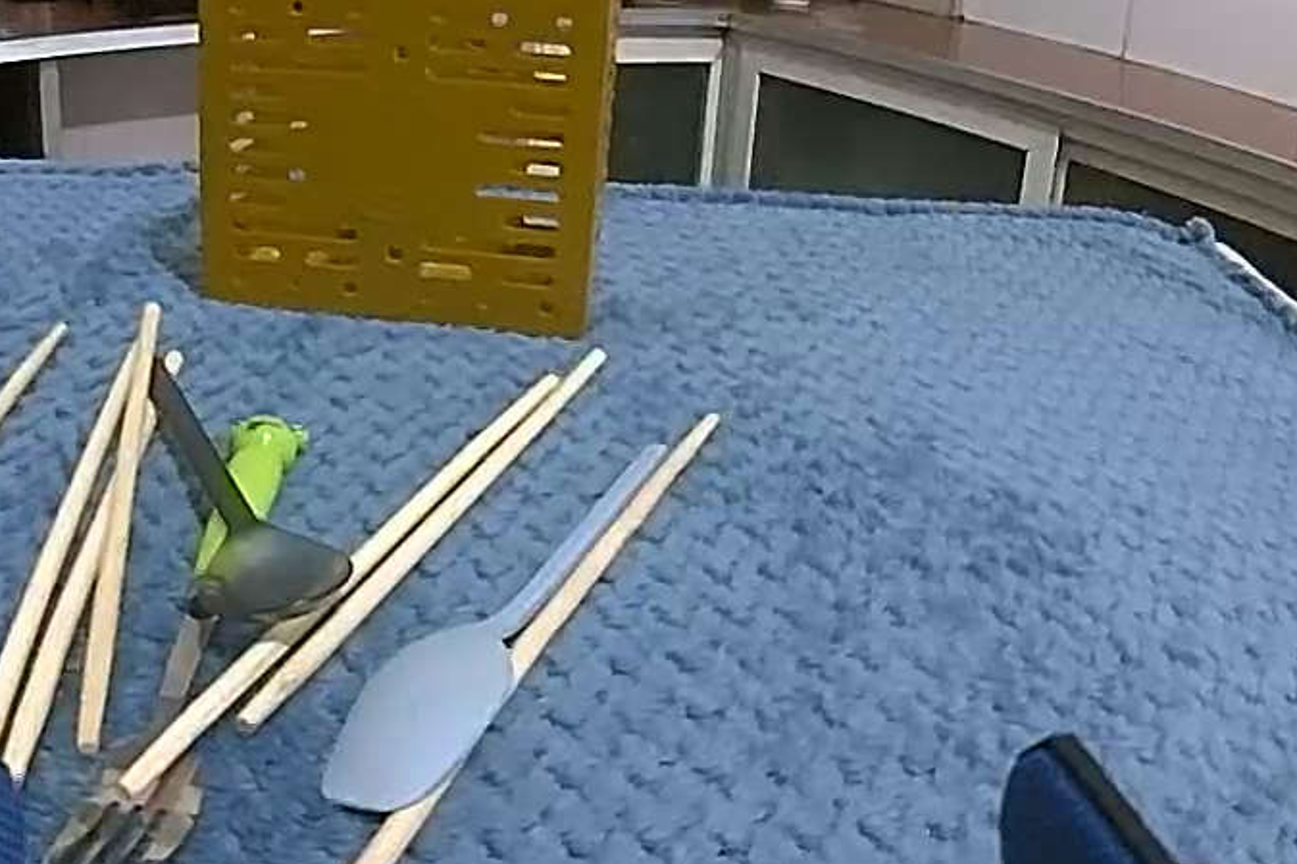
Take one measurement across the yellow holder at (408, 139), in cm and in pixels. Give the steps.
True span ≈ 15.4 cm
Edge pixels: (197, 90), (612, 115)
Apparent span = √((612 − 197)² + (115 − 90)²) = 416 px
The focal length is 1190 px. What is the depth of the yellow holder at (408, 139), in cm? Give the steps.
Distance = focal length × true span ÷ apparent span = 1190 × 15.4 ÷ 416 = 44.1 cm
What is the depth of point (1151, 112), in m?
1.087
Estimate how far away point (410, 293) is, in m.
0.442
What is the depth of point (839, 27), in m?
1.472
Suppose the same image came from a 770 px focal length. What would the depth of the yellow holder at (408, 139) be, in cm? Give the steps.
Distance = focal length × true span ÷ apparent span = 770 × 15.4 ÷ 416 = 28.5 cm
